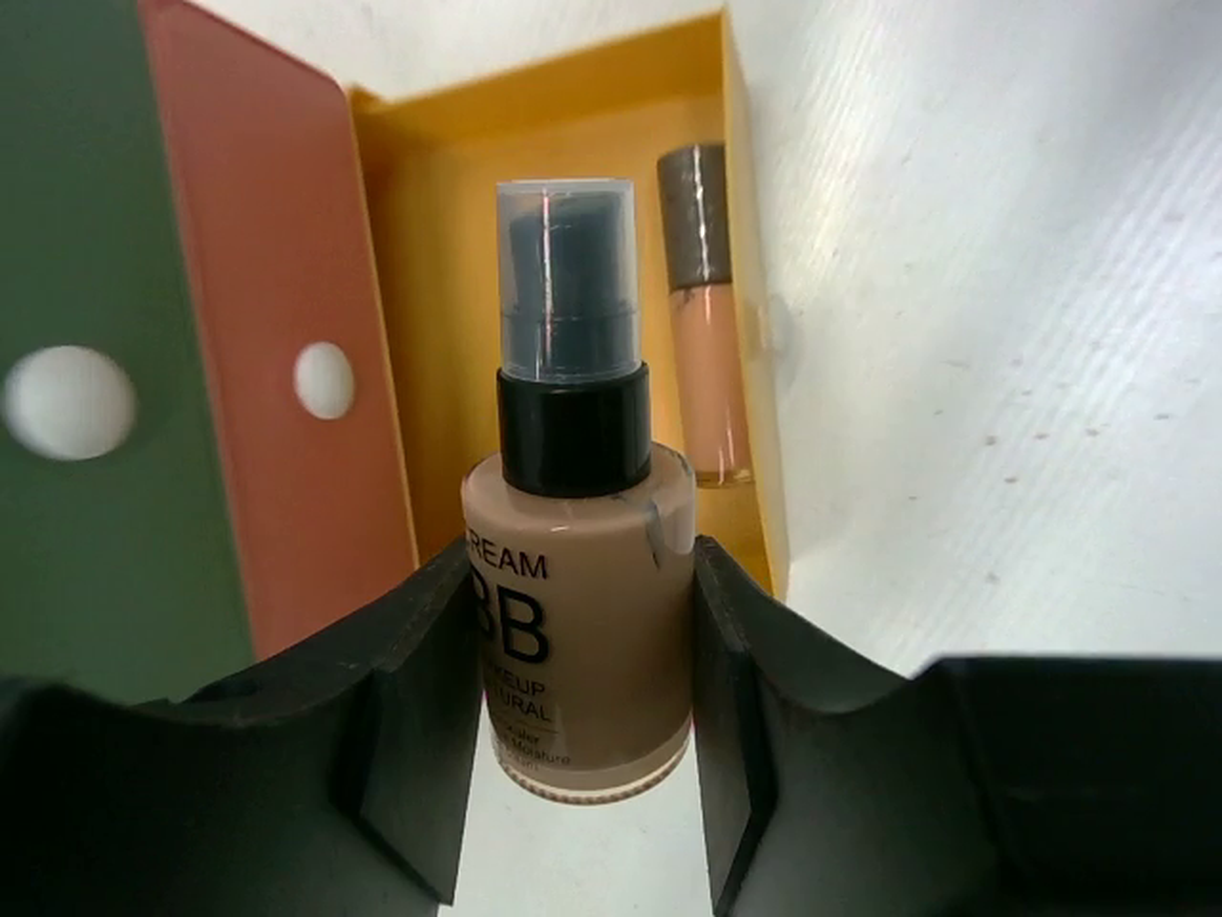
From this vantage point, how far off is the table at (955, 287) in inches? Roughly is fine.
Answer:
10 in
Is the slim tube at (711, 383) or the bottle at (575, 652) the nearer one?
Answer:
The bottle
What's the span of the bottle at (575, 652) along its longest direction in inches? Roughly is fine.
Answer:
4 in
